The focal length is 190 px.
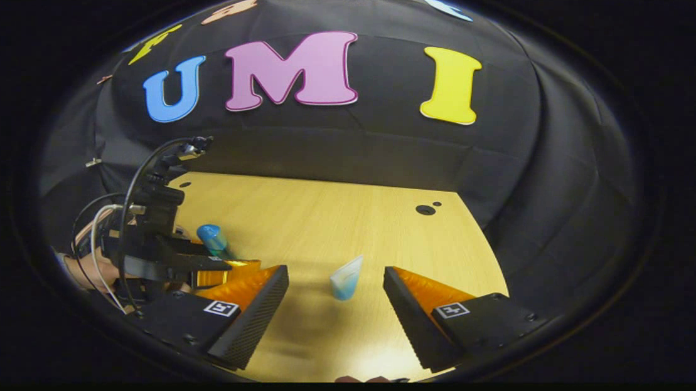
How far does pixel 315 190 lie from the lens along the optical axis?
0.544 meters

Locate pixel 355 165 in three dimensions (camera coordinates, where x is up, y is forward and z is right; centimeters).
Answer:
(10.1, 56.4, 2.3)

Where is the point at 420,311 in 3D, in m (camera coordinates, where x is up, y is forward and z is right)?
(-0.068, 0.075, 0.040)

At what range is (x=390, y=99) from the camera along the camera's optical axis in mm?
415

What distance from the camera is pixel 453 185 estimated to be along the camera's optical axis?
565mm

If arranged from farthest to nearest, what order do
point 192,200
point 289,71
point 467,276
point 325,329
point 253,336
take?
point 192,200 > point 289,71 > point 467,276 > point 325,329 > point 253,336

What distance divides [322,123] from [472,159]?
0.472 meters

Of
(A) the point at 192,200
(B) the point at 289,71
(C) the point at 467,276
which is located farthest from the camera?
(A) the point at 192,200

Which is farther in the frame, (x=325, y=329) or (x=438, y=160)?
(x=438, y=160)

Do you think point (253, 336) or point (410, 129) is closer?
point (253, 336)

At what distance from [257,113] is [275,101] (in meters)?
0.072

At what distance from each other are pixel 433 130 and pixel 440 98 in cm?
11.5

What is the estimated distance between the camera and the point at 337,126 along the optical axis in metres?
0.483

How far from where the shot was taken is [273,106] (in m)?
0.442

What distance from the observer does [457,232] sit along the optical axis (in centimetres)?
39.7

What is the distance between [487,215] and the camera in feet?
1.976

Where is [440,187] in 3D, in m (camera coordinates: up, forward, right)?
(0.036, 0.578, 0.309)

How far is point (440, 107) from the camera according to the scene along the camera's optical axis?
0.403m

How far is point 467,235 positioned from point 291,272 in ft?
1.349

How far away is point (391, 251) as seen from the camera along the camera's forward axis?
0.345 m

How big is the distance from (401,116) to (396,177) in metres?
0.218

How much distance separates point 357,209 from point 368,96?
331mm
